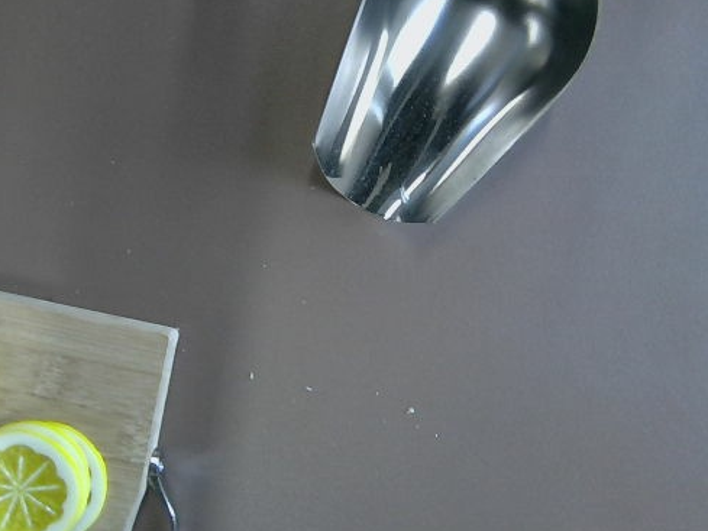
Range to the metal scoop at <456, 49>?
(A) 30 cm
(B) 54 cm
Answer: A
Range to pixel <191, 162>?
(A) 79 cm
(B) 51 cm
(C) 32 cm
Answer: C
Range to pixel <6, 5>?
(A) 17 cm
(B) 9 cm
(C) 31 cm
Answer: C
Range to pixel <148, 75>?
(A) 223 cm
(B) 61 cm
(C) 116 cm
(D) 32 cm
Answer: D
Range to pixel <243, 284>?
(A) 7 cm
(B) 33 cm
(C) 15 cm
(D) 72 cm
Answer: B
